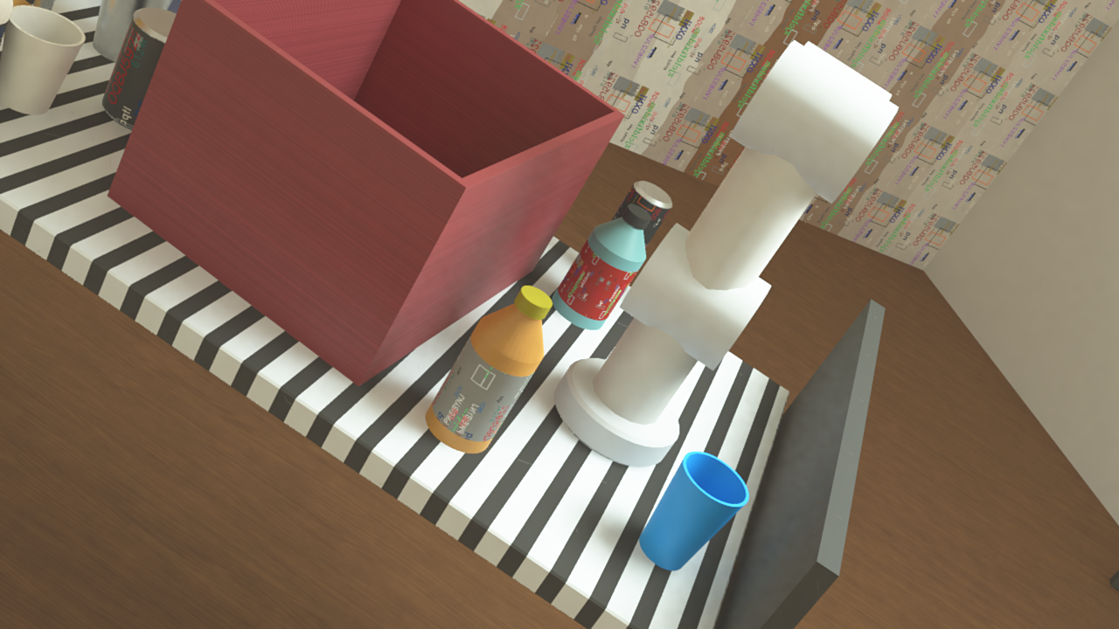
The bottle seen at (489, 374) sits one hundred five centimetres from the camera.
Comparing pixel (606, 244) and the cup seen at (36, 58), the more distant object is pixel (606, 244).
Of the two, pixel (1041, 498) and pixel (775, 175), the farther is pixel (1041, 498).
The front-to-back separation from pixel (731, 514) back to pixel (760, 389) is forty-three centimetres.
